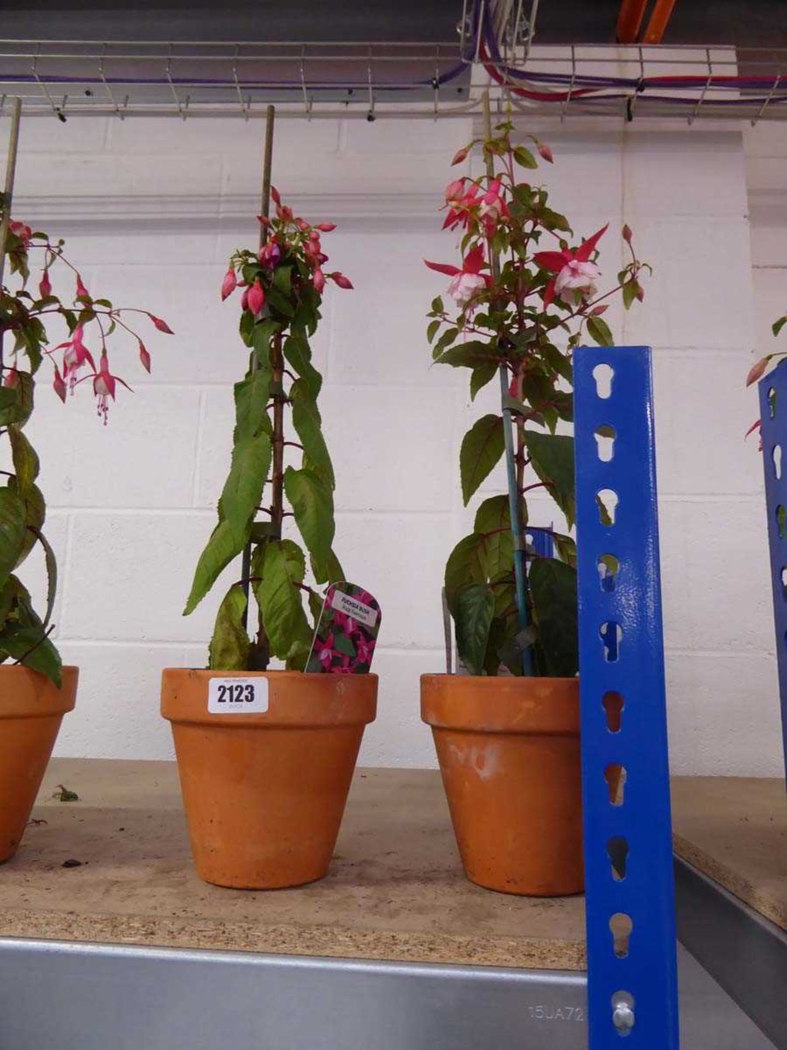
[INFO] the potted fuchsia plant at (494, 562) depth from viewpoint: 101 cm
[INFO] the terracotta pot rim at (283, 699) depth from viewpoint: 88 cm
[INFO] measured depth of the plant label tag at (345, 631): 92 cm
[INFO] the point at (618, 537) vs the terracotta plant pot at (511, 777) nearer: The point at (618, 537)
